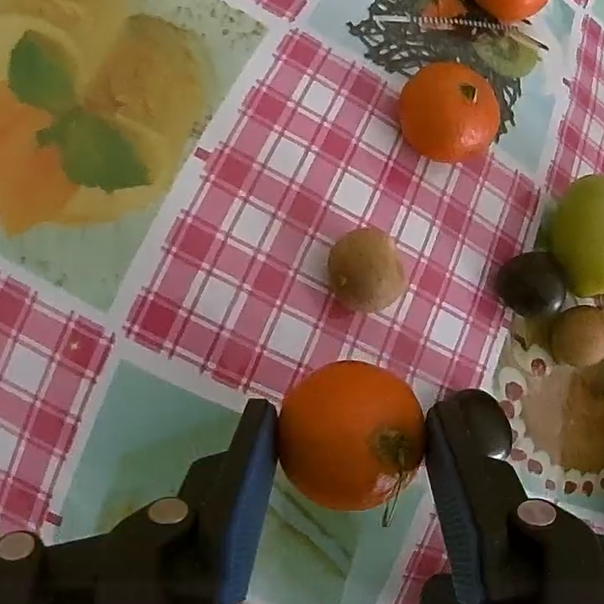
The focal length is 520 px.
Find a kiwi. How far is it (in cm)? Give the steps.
Position in the image: (367, 274)
Opposite edges: (347, 235), (383, 307)
Size in the image = √((383 − 347)² + (307 − 235)²) = 80 px
Actual size ≈ 2.5 cm
Depth = focal length × actual size ÷ size in the image = 520 × 2.5 ÷ 80 = 16.2 cm
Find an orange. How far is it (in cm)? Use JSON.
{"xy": [446, 107], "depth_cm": 16.5}
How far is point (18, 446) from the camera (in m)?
0.13
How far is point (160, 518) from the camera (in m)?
0.07
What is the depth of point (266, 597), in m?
0.15
